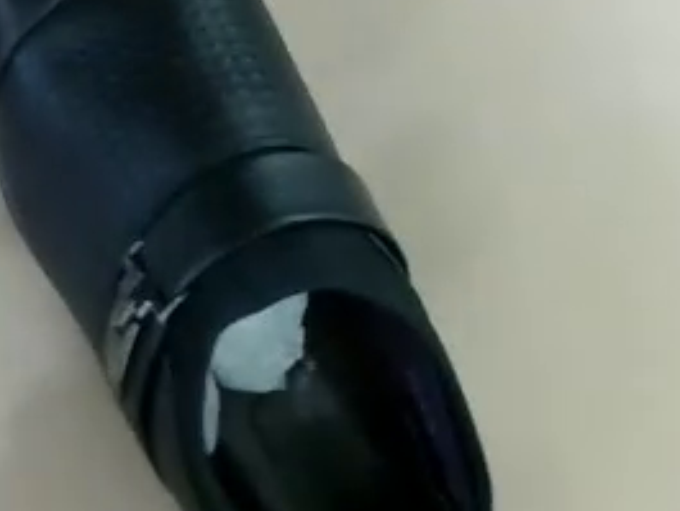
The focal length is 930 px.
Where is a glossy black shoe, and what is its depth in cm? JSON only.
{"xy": [219, 255], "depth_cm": 21.4}
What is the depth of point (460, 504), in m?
0.226
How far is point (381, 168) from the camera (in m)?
0.314
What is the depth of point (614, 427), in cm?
34.0
